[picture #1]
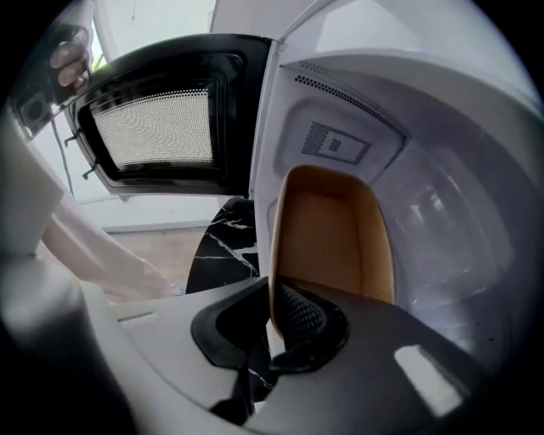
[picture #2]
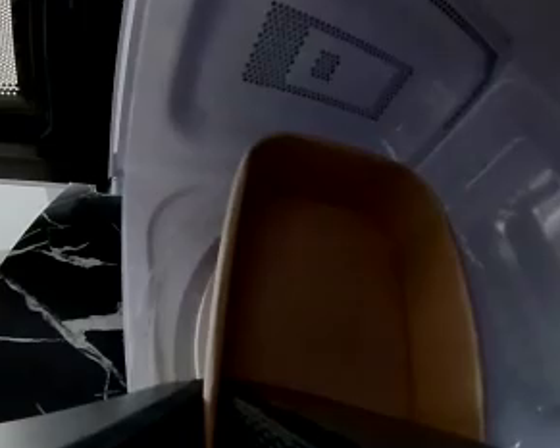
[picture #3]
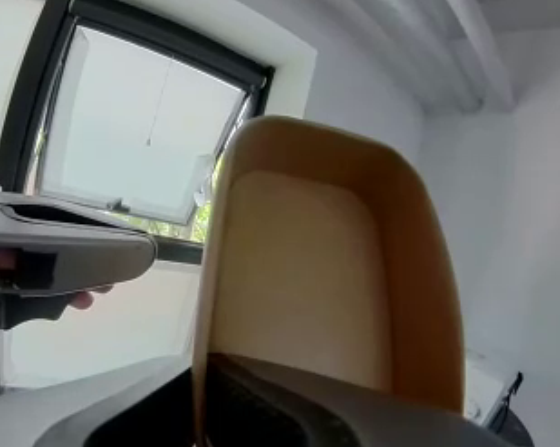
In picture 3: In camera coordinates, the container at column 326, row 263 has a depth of 15.9 centimeters.
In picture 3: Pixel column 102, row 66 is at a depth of 82.9 centimeters.
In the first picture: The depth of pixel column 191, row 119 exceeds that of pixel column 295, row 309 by 5.0 centimeters.
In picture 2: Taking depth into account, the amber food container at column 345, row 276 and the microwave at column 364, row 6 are 16.4 centimeters apart.
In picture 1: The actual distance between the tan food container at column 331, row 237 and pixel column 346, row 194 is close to 6.1 centimeters.
